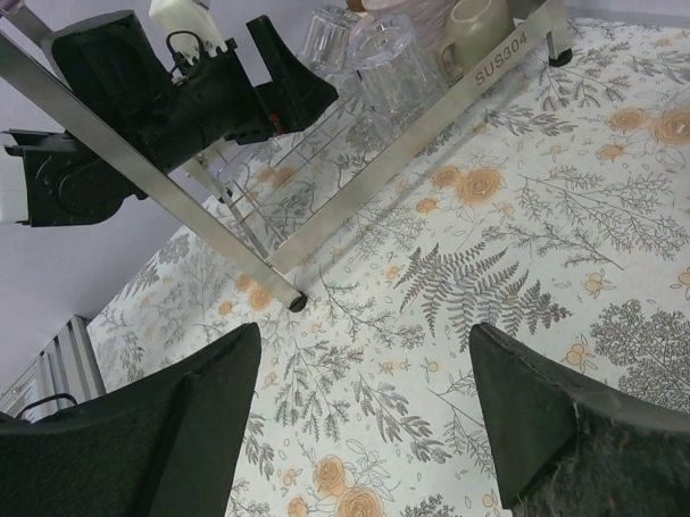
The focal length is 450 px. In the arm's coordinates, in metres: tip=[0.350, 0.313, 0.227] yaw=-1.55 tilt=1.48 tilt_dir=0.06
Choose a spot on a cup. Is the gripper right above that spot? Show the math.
Cup: pixel (479, 23)
Where the gripper would land: (510, 461)
Error right in the image ≈ 0.060 m (as if seen from straight overhead; perspective puts the point's pixel left of the landing spot)
Error up in the image ≈ 0.349 m
Image right, in the arm's axes = (cos(yaw), sin(yaw)) = (cos(-1.55), sin(-1.55)) = (0.021, -1.000)
Image up, in the arm's axes = (-sin(yaw), cos(yaw)) = (1.000, 0.021)
Move = error right · image right + error up · image up = 0.060 · (0.021, -1.000) + 0.349 · (1.000, 0.021) = (0.350, -0.053) m
New position = tip + move = (0.350, 0.313) + (0.350, -0.053) = (0.700, 0.260) m
Length of the move = √(0.350² + (-0.053)²) = 0.354 m
Lined up (within 0.02 m)? 0.354 ≥ 0.02, so no
